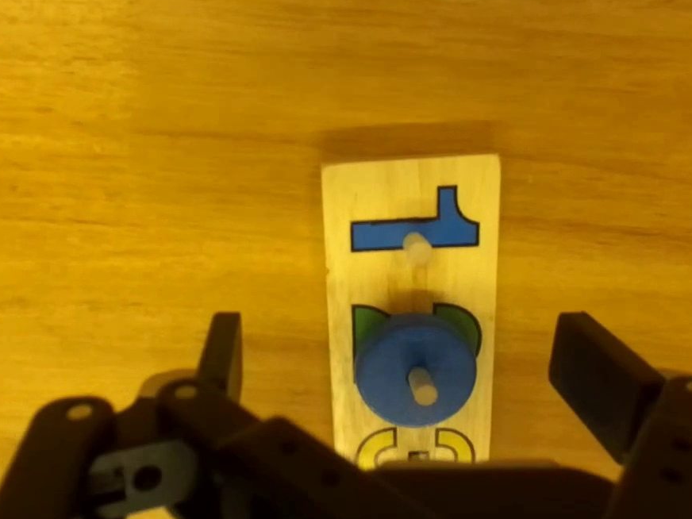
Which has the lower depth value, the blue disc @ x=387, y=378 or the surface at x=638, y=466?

The surface at x=638, y=466 is the nearer one.

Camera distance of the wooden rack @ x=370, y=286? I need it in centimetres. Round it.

The depth is 19 centimetres.

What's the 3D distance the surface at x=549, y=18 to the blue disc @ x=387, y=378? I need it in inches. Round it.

That's roughly 5 inches.

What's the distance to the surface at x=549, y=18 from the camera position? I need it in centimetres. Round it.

The depth is 18 centimetres.

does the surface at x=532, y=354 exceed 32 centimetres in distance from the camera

No

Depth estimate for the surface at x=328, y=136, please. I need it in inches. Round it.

It's about 7 inches away.

